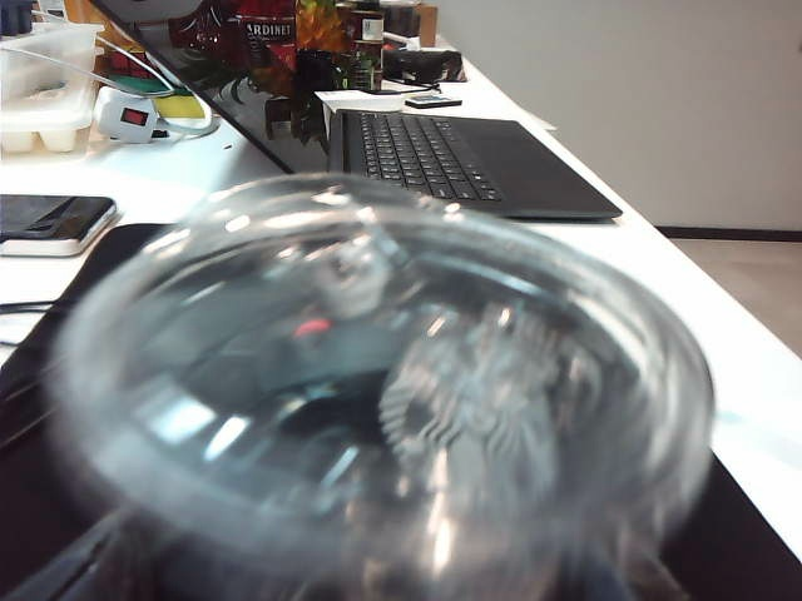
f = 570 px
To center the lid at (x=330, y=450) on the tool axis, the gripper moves 2.1 centimeters to the left and 6.6 centimeters down.
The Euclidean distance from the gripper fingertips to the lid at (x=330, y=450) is 11.1 centimeters.
